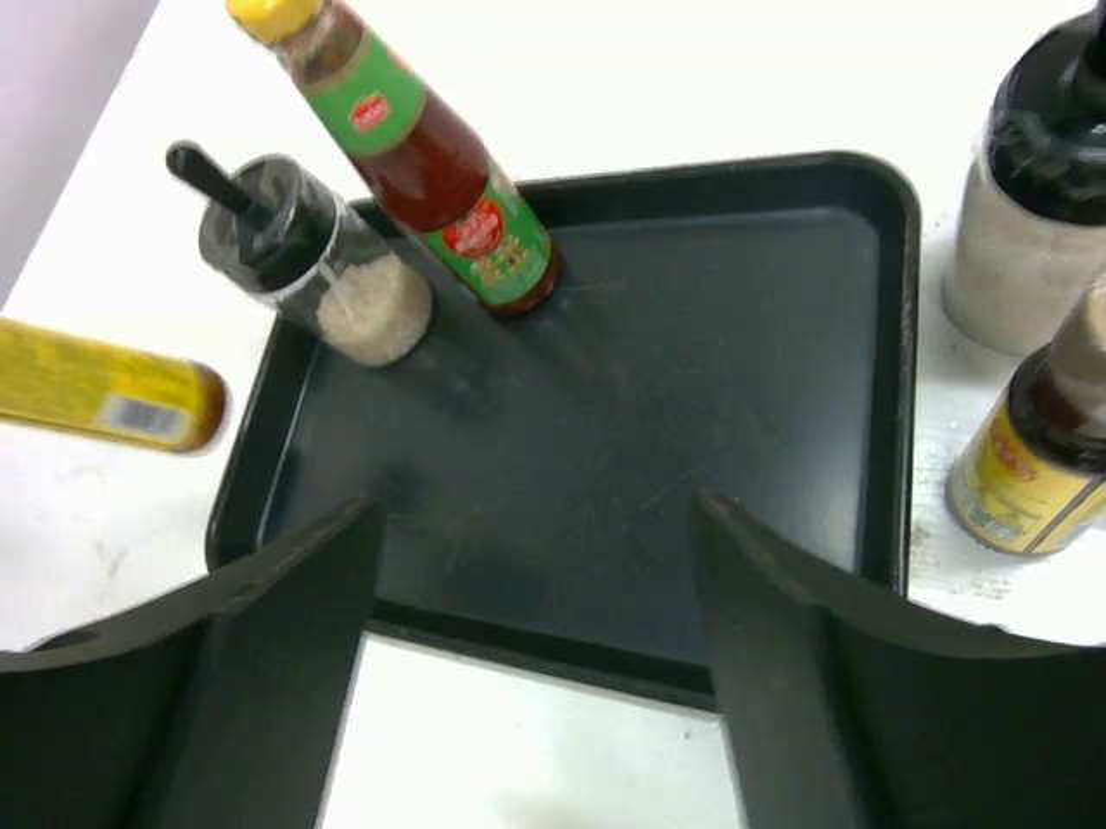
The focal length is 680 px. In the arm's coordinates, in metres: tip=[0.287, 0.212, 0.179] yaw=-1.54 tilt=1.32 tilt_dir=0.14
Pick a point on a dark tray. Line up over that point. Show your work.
Dark tray: pixel (719, 344)
Going straight down, the gripper lands at: (696, 609)
Gap right in the image ≈ 0.025 m
Gap up in the image ≈ 0.117 m
Image right, in the arm's axes = (cos(yaw), sin(yaw)) = (cos(-1.54), sin(-1.54)) = (0.031, -1.000)
Image up, in the arm's axes = (-sin(yaw), cos(yaw)) = (1.000, 0.031)
Move = gap right · image right + gap up · image up = 0.025 · (0.031, -1.000) + 0.117 · (1.000, 0.031) = (0.118, -0.021) m
New position = tip + move = (0.287, 0.212) + (0.118, -0.021) = (0.405, 0.191) m
Distance to move = √(0.118² + (-0.021)²) = 0.120 m
Lined up to begin with (within 0.02 m)? 0.120 ≥ 0.02, so no
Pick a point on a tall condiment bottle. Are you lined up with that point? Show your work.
Tall condiment bottle: pixel (427, 171)
Going straight down, the gripper lands at: (696, 609)
Gap right in the image ≈ -0.063 m
Gap up in the image ≈ 0.157 m
Image right, in the arm's axes = (cos(yaw), sin(yaw)) = (cos(-1.54), sin(-1.54)) = (0.031, -1.000)
Image up, in the arm's axes = (-sin(yaw), cos(yaw)) = (1.000, 0.031)
Move = gap right · image right + gap up · image up = -0.063 · (0.031, -1.000) + 0.157 · (1.000, 0.031) = (0.155, 0.068) m
New position = tip + move = (0.287, 0.212) + (0.155, 0.068) = (0.442, 0.280) m
Distance to move = √(0.155² + 0.068²) = 0.169 m
Lined up (within 0.02 m)? 0.169 ≥ 0.02, so no
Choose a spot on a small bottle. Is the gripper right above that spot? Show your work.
Small bottle: pixel (66, 384)
Going straight down, the gripper lands at: (696, 609)
Gap right in the image ≈ -0.195 m
Gap up in the image ≈ 0.075 m
Image right, in the arm's axes = (cos(yaw), sin(yaw)) = (cos(-1.54), sin(-1.54)) = (0.031, -1.000)
Image up, in the arm's axes = (-sin(yaw), cos(yaw)) = (1.000, 0.031)
Move = gap right · image right + gap up · image up = -0.195 · (0.031, -1.000) + 0.075 · (1.000, 0.031) = (0.069, 0.197) m
New position = tip + move = (0.287, 0.212) + (0.069, 0.197) = (0.356, 0.409) m
Distance to move = √(0.069² + 0.197²) = 0.209 m
Lined up (within 0.02 m)? 0.209 ≥ 0.02, so no
